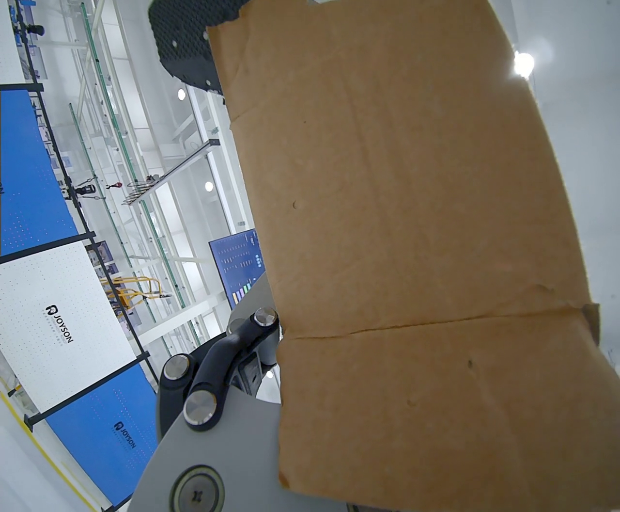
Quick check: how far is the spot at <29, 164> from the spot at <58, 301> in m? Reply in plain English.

Around 1.25 meters, point to point.

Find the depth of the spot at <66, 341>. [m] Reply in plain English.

The depth is 2.13 meters.

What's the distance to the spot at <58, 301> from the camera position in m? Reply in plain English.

It's about 2.10 meters away.

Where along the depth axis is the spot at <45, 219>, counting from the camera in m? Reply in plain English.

It's roughly 2.03 meters from the lens.

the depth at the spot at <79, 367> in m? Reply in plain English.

2.18 meters or so.

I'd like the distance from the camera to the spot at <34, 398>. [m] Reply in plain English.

About 1.94 meters from the camera.

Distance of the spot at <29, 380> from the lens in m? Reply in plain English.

The spot at <29, 380> sits about 1.92 meters away.

